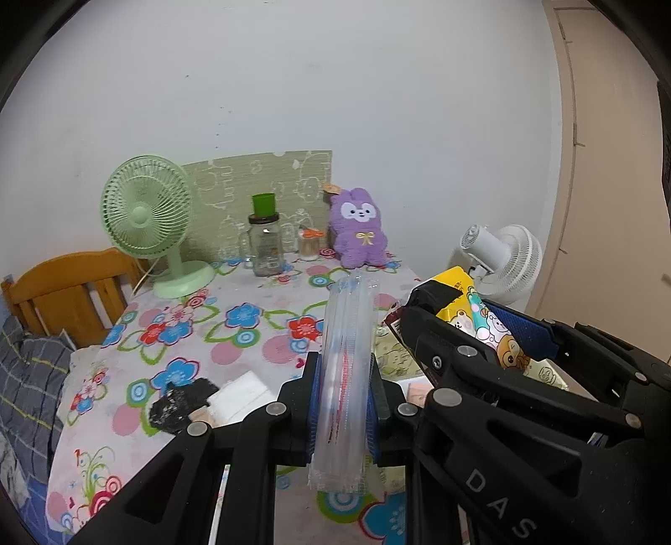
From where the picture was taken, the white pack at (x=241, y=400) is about 9.7 in away.
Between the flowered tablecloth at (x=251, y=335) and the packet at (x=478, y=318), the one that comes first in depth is the packet.
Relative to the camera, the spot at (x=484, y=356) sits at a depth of 2.9 in.
